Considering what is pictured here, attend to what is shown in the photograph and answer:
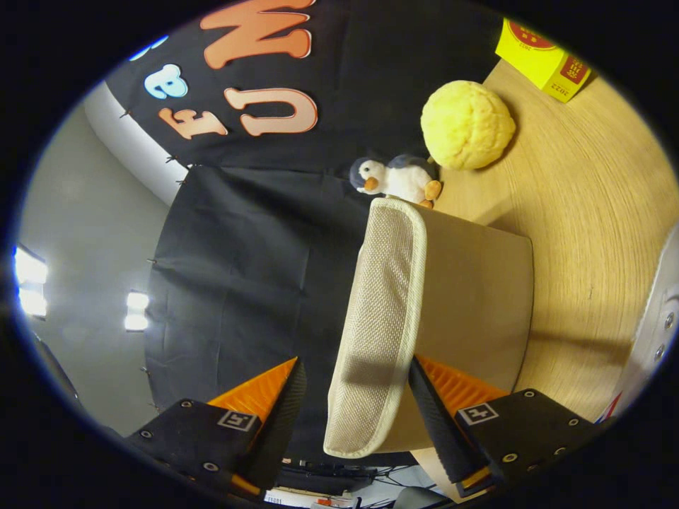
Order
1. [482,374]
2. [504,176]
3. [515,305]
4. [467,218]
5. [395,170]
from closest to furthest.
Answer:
[482,374], [515,305], [504,176], [467,218], [395,170]

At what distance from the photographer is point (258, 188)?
3.591ft

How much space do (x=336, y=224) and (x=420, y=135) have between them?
579mm

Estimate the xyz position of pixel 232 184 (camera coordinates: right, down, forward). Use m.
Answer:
(-0.583, -0.435, 1.114)

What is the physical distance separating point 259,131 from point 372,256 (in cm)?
89.1

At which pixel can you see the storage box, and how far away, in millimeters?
(473, 296), 163 millimeters

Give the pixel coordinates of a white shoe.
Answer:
(663,318)

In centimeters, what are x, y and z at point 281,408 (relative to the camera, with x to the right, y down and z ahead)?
(-2.8, 8.1, 8.2)

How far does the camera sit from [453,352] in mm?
147

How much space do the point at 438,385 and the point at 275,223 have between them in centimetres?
105.9

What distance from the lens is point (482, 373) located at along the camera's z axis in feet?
0.483

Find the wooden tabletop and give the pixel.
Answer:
[599, 212]

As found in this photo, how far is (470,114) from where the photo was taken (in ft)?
0.654

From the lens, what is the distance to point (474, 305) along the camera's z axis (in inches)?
6.33

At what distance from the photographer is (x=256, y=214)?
42.51 inches

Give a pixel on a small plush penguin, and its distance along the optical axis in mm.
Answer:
(395, 178), 486 mm

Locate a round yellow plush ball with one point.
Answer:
[468, 125]

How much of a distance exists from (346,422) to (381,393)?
0.036 meters

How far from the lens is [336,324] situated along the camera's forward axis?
0.934 meters

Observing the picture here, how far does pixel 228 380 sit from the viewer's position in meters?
0.859

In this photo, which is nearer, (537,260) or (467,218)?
(537,260)

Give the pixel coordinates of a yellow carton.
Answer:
(543, 56)

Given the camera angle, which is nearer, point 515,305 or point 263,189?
point 515,305
